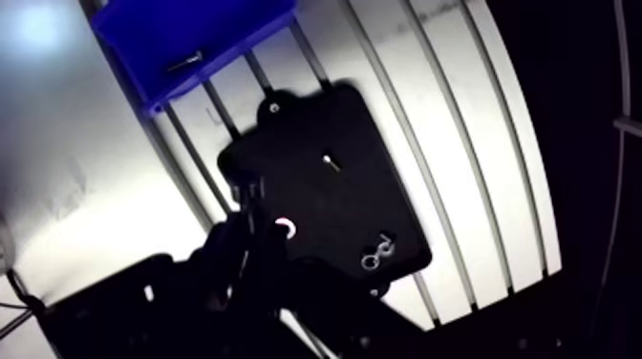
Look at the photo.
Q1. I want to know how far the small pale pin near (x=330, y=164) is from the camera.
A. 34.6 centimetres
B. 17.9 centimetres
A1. A.

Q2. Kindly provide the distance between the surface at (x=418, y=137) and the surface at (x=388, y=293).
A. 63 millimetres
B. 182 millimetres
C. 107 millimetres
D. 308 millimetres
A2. B.

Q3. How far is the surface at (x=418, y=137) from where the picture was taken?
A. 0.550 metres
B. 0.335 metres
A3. B.

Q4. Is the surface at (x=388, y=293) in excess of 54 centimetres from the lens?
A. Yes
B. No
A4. B.

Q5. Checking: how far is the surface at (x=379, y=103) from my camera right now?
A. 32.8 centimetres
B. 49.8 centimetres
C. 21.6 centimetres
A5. A.

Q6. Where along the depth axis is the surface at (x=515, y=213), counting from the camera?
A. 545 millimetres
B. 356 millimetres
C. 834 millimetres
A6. B.

